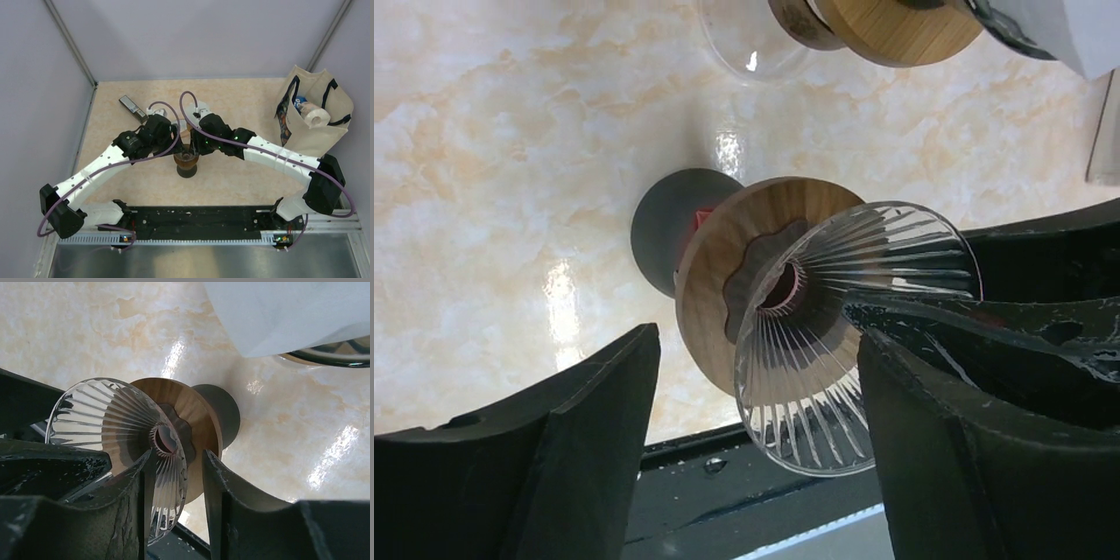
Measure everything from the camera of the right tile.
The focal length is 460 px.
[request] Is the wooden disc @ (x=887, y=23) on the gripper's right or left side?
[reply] right
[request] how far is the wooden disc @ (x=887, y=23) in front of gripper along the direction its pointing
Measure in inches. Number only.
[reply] 4.1
